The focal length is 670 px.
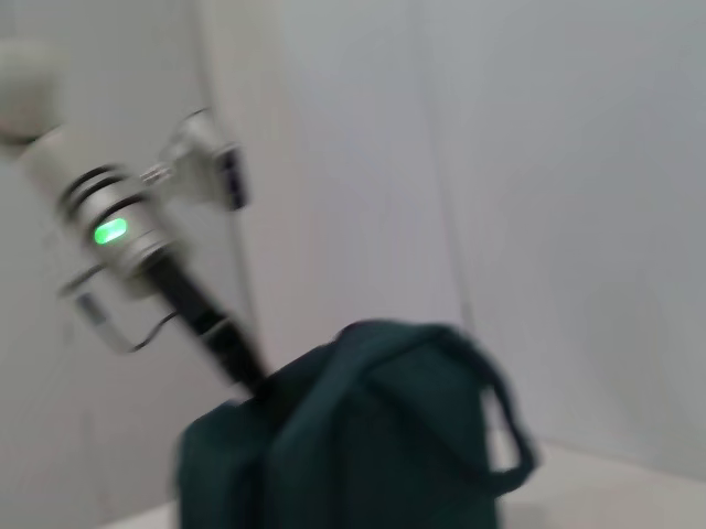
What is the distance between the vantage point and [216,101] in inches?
57.17

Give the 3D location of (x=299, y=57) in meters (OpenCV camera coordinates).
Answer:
(-0.093, -0.319, 1.021)

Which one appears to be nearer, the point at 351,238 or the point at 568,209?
the point at 568,209

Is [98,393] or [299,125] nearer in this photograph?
[299,125]

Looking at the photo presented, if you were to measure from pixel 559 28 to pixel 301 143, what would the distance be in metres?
0.56

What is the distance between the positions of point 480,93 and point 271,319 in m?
0.79

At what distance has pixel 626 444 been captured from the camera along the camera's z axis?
0.60 m

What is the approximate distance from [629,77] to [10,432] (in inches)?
52.33

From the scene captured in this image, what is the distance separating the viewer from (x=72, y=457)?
1401mm

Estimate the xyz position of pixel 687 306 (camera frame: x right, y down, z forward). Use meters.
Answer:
(0.254, 0.031, 0.524)

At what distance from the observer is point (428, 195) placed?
793mm

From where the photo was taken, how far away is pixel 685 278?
52.1 cm

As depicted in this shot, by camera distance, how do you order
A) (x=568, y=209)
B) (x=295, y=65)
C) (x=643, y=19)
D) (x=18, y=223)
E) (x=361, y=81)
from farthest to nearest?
(x=18, y=223) > (x=295, y=65) > (x=361, y=81) > (x=568, y=209) > (x=643, y=19)

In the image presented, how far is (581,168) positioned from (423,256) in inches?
10.88

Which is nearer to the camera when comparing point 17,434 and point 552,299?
point 552,299

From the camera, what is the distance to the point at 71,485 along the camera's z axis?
4.606ft

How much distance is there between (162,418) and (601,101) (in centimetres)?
119.2

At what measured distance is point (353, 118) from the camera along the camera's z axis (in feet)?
3.00

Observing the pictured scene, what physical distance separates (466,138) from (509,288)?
0.17 metres

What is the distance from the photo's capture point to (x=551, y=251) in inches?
25.12

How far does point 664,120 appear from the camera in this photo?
0.51 m

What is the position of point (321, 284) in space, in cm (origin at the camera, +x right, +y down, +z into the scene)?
(-6.6, 2.9, 111.5)

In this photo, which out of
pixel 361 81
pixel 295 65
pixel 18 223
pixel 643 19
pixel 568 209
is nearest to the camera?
pixel 643 19
